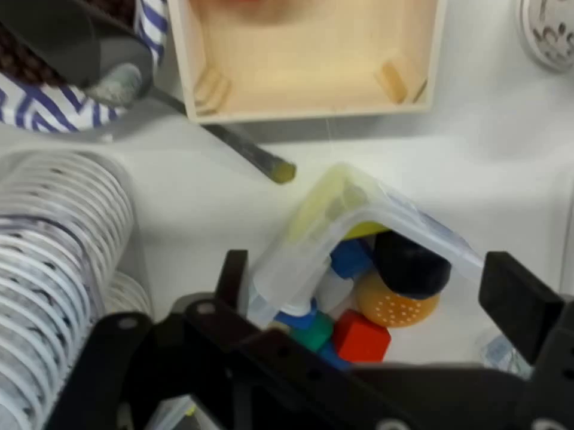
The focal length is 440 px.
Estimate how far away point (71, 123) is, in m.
0.264
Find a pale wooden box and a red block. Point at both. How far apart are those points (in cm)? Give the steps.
Pale wooden box: pixel (286, 58), depth: about 27.5 cm
Red block: pixel (361, 338), depth: about 37.7 cm
Difference across the image: about 21.4 cm
Depth difference = 37.7 - 27.5 = 10.2 cm
Straight-line distance = sqrt(difference across the image^2 + depth difference^2) = sqrt(21.4^2 + 10.2^2) = 23.7 cm
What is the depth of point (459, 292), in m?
0.395
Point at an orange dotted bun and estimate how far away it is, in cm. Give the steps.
Position in the image: (390, 309)
Edges: (355, 290), (427, 316)
Apparent size = sqrt((427 - 355)^2 + (316 - 290)^2) = 77 px
True size: about 6.3 cm
Depth = focal length * true size / apparent size = 440 * 6.3 / 77 = 36.0 cm
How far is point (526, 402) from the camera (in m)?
0.075
